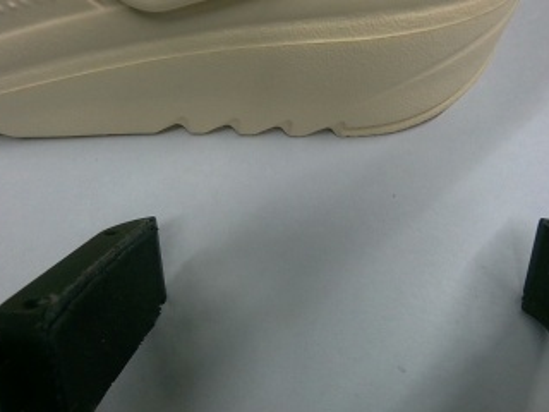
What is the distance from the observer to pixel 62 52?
0.101 meters

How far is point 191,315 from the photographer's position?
10.3 cm

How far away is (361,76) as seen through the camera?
0.326 ft

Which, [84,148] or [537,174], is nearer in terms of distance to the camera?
[537,174]

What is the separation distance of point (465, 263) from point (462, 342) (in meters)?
0.022

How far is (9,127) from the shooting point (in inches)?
4.82

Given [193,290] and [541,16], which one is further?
[541,16]

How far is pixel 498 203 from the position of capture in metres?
0.107

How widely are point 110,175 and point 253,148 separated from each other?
0.151 feet

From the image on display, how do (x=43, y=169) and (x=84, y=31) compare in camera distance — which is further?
(x=43, y=169)

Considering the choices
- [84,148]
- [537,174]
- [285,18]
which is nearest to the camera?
[285,18]

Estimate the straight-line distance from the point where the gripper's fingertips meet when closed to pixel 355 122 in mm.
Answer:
34

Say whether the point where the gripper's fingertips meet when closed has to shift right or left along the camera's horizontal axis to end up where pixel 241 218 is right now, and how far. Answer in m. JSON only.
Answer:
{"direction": "left", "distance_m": 0.030}

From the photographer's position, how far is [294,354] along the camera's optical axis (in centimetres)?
9.6

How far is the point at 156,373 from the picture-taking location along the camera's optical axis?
0.320ft

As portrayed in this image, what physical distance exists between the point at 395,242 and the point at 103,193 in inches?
3.57

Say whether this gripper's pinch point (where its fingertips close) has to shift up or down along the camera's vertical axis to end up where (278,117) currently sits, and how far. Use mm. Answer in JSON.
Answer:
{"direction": "up", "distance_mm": 35}

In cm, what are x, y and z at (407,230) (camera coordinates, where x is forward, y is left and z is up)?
(10.6, -3.9, -0.7)

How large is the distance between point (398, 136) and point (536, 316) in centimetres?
6.5

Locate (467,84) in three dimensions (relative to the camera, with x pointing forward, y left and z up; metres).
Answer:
(0.114, -0.062, 0.039)

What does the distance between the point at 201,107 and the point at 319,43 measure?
0.134 feet

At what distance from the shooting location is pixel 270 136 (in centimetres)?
12.4

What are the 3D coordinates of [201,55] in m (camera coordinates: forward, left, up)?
(0.098, 0.018, 0.039)

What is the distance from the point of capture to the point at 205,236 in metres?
0.112

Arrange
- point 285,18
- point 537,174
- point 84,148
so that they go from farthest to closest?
1. point 84,148
2. point 537,174
3. point 285,18

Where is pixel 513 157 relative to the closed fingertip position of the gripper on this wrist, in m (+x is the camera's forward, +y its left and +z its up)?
(0.001, -0.056, 0.023)

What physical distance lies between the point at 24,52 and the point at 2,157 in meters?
0.046
